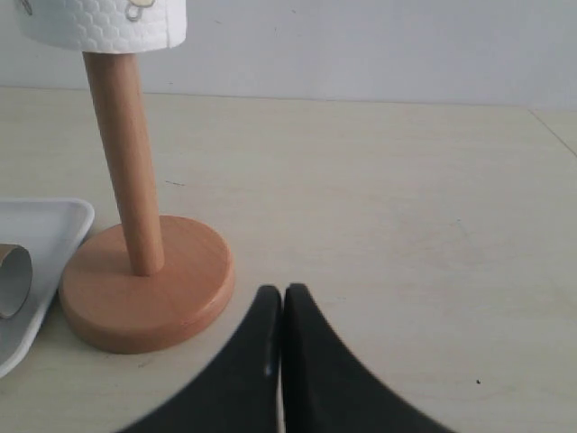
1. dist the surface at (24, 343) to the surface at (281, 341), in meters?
About 0.277 meters.
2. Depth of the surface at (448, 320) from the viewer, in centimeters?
Roughly 33.5 centimeters from the viewpoint.
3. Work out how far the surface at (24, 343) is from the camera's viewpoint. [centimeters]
I'd say 30.0 centimeters.
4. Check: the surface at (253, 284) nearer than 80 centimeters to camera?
Yep.
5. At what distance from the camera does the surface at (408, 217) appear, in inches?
The camera is 17.2 inches from the surface at (408, 217).
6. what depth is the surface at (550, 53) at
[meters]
The depth is 0.610 meters.
